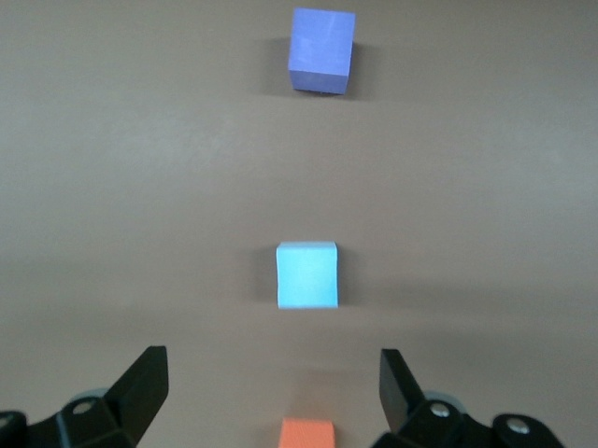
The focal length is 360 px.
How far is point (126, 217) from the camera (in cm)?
42.8
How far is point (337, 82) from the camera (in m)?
0.370
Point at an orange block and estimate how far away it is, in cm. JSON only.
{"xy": [307, 433], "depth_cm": 41.3}
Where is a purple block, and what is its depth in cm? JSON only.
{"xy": [322, 50], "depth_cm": 35.0}
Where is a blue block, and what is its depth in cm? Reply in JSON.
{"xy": [307, 274], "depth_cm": 36.2}
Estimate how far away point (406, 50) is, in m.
0.403
